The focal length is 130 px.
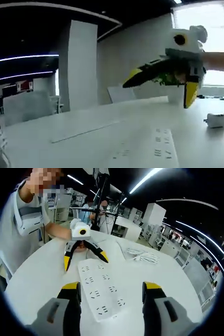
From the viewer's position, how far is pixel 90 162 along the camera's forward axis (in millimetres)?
182

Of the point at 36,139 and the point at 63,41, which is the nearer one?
the point at 36,139

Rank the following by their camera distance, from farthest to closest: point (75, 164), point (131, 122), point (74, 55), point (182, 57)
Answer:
1. point (74, 55)
2. point (131, 122)
3. point (182, 57)
4. point (75, 164)

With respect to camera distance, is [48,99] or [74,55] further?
[74,55]

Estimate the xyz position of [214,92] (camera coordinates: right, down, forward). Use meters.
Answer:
(1.683, 0.057, 1.740)

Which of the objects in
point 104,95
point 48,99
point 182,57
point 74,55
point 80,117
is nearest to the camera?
point 182,57

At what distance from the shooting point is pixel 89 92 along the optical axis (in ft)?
9.678

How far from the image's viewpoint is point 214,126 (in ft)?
0.840

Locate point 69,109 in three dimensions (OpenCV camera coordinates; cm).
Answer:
(-90.3, 47.5, 267.2)

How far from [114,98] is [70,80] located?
5.075ft

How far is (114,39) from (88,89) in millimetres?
1570

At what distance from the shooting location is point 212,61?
25.7cm

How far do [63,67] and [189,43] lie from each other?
9.466 feet

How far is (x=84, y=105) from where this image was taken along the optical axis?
285.0cm

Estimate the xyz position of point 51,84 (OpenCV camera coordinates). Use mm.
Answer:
(-2996, -127, 6101)

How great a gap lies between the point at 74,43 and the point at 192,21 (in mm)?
2385

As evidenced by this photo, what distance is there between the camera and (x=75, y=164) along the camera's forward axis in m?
0.179

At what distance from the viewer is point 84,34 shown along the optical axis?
2873 millimetres

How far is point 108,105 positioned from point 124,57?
240.6 cm

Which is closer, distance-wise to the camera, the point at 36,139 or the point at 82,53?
the point at 36,139

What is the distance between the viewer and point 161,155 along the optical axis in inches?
5.05

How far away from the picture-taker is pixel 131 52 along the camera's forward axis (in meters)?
3.118

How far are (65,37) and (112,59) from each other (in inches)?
55.59
